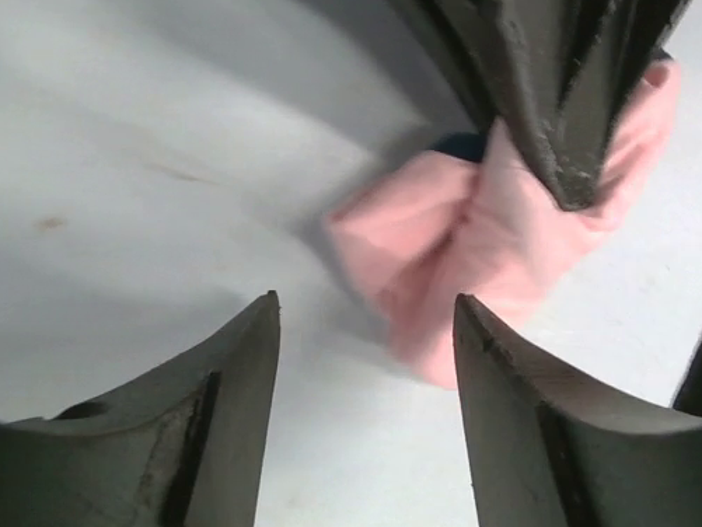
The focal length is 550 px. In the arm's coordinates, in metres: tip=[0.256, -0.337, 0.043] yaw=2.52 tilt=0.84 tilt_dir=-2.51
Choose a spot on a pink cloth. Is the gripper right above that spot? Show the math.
Pink cloth: at (449, 226)
Where the gripper would land: (335, 290)
Error right in the image ≈ 0.029 m
Error up in the image ≈ 0.021 m
Image right, in the arm's axes = (cos(yaw), sin(yaw)) = (cos(2.52), sin(2.52)) = (-0.813, 0.582)
Image up, in the arm's axes = (-sin(yaw), cos(yaw)) = (-0.582, -0.813)
Move = error right × image right + error up × image up = 0.029 × (-0.813, 0.582) + 0.021 × (-0.582, -0.813) = (-0.036, 0.000) m
New position = tip + move = (0.256, -0.337) + (-0.036, 0.000) = (0.220, -0.337) m
Distance to move = √((-0.036)² + 0.000²) = 0.036 m
Lined up (within 0.02 m)? 0.036 ≥ 0.02, so no
